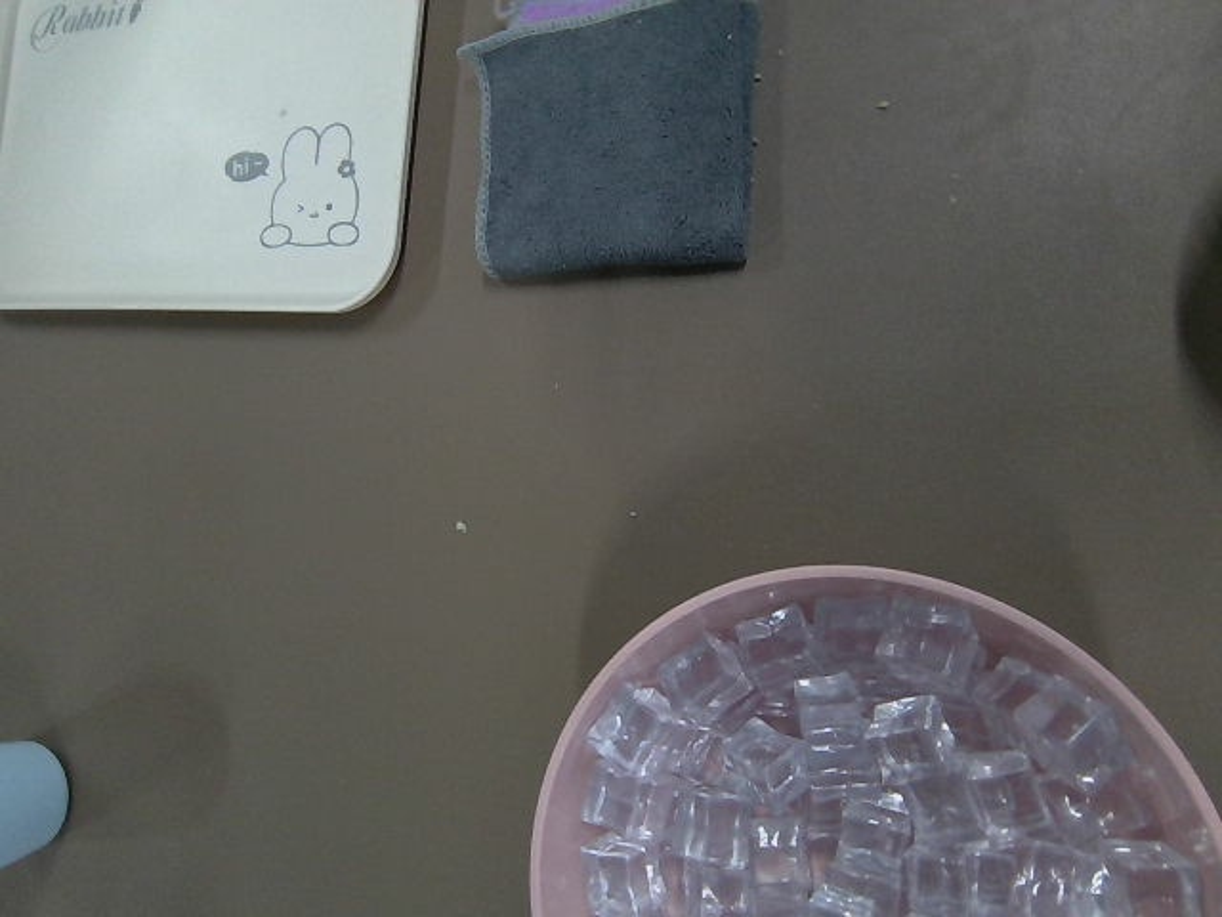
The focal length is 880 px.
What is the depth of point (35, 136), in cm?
52.0
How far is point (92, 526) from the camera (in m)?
0.48
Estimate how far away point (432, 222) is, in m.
0.43
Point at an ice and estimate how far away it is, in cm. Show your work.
Position in the image: (625, 887)
Endpoints: (587, 877), (661, 877)
Size in the image = 661 - 587 = 74 px
True size ≈ 2.6 cm
Depth = focal length × true size / size in the image = 880 × 2.6 / 74 = 30.9 cm
